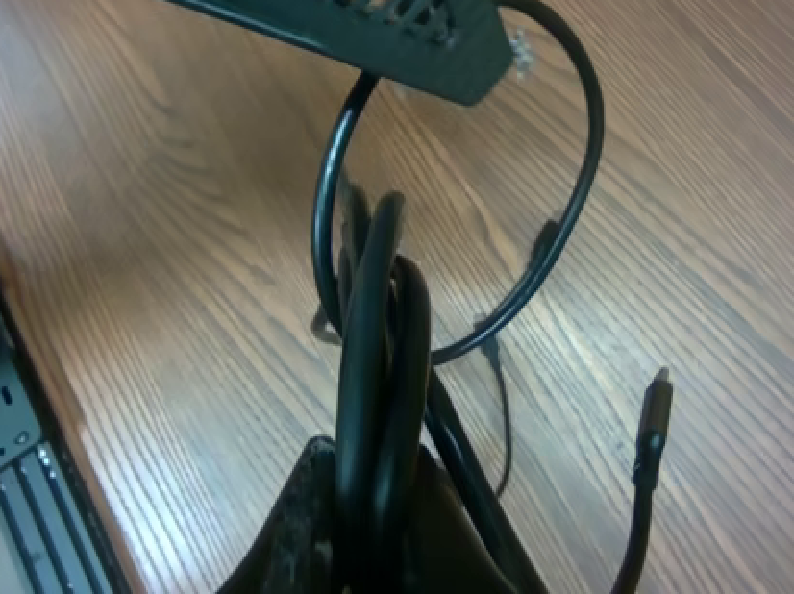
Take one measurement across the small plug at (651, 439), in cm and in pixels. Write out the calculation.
Real size ≈ 7.8 cm
Edge pixels: (643, 488), (663, 368)
Size in pixels = √((663 − 643)² + (488 − 368)²) = 122 px
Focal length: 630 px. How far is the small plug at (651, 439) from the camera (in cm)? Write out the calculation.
Distance from the camera = focal length × real size / size in pixels = 630 × 7.8 / 122 = 40.3 cm
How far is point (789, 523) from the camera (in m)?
0.39
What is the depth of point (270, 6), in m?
0.11
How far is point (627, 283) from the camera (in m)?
0.43
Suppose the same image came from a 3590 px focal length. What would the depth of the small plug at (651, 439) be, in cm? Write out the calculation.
Distance from the camera = focal length × real size / size in pixels = 3590 × 7.8 / 122 = 229.5 cm
